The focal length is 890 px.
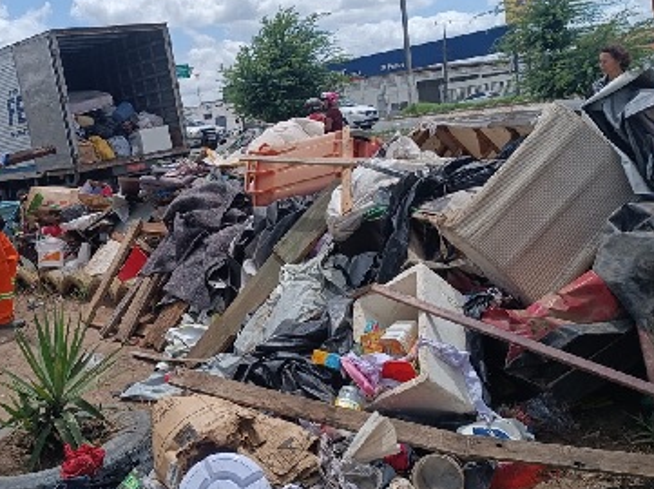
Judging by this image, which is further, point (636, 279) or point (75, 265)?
point (75, 265)

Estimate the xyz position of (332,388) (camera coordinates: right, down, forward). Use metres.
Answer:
(0.03, 0.80, 4.92)

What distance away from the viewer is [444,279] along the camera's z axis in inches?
219

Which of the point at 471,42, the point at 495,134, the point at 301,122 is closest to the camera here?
the point at 495,134

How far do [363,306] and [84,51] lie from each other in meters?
12.2

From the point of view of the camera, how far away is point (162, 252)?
7.90 m

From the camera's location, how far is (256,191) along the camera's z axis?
7508mm

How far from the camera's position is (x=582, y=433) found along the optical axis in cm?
469

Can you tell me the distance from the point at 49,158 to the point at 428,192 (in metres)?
9.30

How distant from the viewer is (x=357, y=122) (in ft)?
96.9

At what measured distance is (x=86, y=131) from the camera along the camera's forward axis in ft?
48.0

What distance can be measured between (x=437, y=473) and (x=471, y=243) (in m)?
1.56

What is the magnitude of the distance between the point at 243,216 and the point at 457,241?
3.05 meters

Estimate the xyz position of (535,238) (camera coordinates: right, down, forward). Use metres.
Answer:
(1.20, -0.04, 5.22)

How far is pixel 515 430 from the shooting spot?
4.43m

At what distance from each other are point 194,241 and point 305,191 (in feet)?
3.61

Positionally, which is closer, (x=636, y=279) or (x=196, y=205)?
(x=636, y=279)

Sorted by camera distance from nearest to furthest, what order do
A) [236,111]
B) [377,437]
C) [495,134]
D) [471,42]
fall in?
[377,437] < [495,134] < [236,111] < [471,42]

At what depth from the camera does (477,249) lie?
5.14 metres

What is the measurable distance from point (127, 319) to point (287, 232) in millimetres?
1710

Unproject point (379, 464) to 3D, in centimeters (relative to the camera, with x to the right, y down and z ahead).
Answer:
(24, 100, 406)

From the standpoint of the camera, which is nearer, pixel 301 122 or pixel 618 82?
pixel 618 82

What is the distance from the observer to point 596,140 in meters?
5.51
